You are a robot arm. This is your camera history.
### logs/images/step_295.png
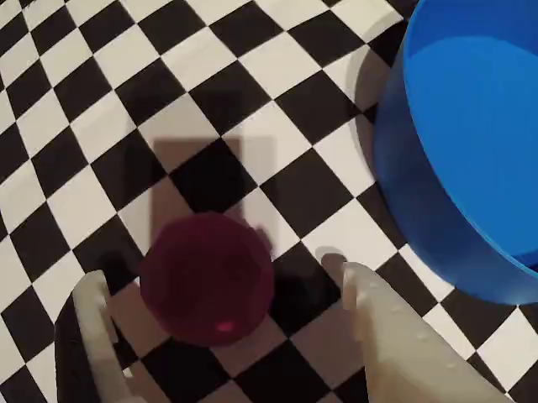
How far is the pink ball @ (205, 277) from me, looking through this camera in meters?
About 0.101 meters

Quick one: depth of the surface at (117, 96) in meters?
About 0.144 meters

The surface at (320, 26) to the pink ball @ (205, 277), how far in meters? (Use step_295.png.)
About 0.098 meters

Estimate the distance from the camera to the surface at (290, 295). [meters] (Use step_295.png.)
About 0.128 meters

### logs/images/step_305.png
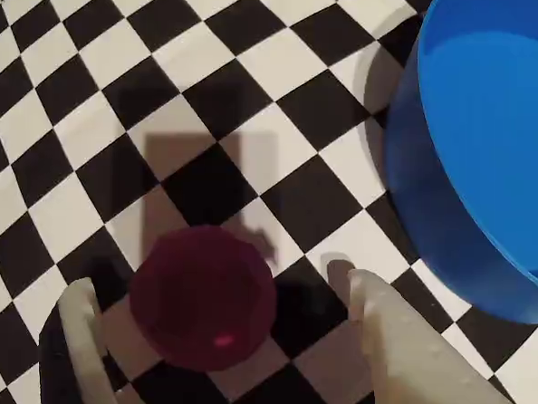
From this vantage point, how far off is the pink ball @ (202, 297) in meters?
About 0.100 meters

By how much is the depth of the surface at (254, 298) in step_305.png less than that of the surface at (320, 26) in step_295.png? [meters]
0.050 meters

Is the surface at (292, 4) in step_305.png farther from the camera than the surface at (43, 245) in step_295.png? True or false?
True

